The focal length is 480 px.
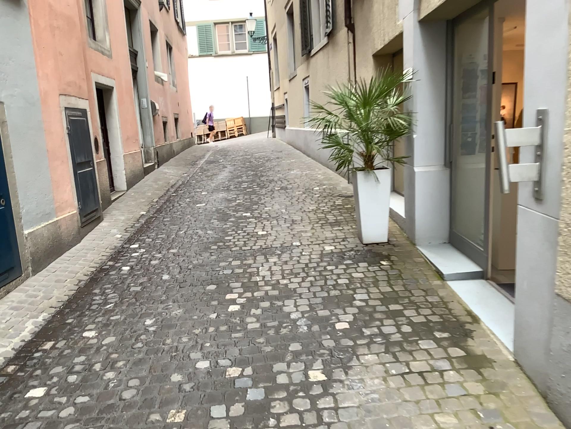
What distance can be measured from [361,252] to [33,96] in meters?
3.20

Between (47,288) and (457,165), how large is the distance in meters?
3.67

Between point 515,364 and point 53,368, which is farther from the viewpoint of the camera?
point 53,368

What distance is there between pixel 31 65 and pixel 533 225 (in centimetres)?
408

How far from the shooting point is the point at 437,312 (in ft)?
10.0

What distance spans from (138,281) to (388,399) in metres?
2.43

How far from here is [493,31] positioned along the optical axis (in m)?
3.92

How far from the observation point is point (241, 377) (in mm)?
2500

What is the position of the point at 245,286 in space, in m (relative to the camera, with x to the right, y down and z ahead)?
(-0.28, 0.56, 3.71)

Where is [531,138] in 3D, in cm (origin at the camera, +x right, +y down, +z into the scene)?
(108, -33, 205)

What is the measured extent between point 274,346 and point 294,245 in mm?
1893

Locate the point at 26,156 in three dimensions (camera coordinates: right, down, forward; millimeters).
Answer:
(-2125, -487, 3977)

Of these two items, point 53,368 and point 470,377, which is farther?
point 53,368

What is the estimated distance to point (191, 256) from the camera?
449cm

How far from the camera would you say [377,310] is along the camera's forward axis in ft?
10.3

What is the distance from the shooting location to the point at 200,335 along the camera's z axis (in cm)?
299

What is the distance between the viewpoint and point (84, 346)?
9.70 feet

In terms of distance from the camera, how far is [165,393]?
2.42 m

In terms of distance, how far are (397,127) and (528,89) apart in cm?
204

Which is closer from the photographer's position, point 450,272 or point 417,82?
point 450,272

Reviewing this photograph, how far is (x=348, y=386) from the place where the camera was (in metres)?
2.36

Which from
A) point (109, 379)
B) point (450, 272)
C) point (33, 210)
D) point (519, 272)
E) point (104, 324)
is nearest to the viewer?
point (519, 272)

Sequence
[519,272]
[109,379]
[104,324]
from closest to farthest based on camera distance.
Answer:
1. [519,272]
2. [109,379]
3. [104,324]
